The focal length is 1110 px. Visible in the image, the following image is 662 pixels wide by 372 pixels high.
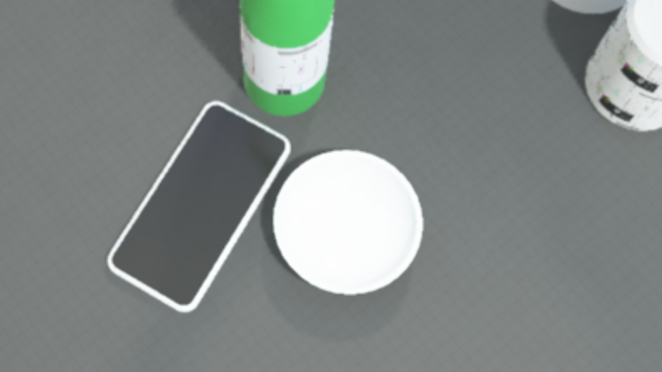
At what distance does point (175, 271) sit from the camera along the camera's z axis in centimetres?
76.0

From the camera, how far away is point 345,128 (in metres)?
0.81

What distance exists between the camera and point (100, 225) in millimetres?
776

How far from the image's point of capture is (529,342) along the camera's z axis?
767mm
